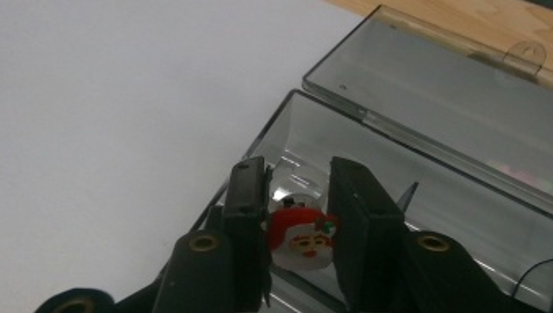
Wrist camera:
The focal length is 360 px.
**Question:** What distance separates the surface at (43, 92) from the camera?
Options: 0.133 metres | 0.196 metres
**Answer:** 0.196 metres

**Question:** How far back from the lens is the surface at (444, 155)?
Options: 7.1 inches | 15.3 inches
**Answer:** 7.1 inches

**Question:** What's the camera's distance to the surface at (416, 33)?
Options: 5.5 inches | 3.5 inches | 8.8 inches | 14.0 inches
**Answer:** 8.8 inches

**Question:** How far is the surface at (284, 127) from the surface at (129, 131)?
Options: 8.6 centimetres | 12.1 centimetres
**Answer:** 8.6 centimetres

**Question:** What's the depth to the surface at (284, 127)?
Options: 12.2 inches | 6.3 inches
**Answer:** 6.3 inches

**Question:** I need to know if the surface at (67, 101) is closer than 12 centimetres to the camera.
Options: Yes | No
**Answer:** No

